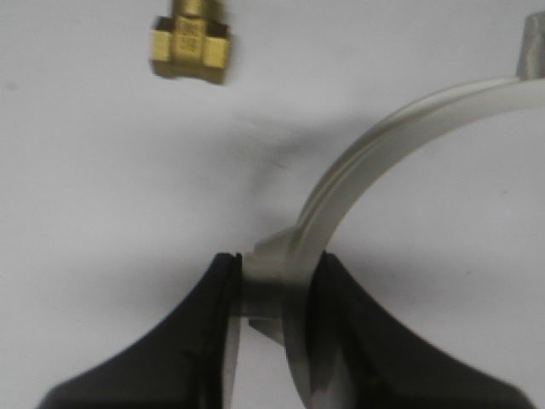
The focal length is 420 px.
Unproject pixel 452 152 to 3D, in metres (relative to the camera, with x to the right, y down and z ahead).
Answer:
(0.094, -0.018, 0.221)

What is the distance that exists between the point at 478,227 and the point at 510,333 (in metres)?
0.06

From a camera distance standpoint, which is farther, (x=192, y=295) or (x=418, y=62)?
(x=418, y=62)

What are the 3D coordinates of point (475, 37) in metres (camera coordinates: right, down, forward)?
(0.107, -0.078, 0.222)

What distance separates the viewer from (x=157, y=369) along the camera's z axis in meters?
0.06

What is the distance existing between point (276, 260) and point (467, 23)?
0.17 metres

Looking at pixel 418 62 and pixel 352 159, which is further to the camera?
pixel 418 62

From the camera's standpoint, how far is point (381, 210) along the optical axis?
0.22 metres

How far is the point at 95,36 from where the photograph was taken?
0.675ft

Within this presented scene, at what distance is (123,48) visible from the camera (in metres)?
0.21

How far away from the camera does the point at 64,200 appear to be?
204mm

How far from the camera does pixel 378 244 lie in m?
0.22

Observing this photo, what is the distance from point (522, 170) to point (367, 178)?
15.5cm

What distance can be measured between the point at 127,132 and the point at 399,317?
0.550 ft

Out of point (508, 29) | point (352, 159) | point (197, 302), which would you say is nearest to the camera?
point (197, 302)

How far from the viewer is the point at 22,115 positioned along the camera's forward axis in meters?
0.20

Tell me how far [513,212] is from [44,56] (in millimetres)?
251

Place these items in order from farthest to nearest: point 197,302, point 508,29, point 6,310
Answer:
point 508,29, point 6,310, point 197,302

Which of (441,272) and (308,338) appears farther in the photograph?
(441,272)

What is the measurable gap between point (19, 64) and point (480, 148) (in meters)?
0.24

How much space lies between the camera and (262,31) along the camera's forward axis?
8.38 inches

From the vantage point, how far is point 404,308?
0.717 feet

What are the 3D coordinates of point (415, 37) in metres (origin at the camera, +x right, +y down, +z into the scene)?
(0.074, -0.077, 0.219)
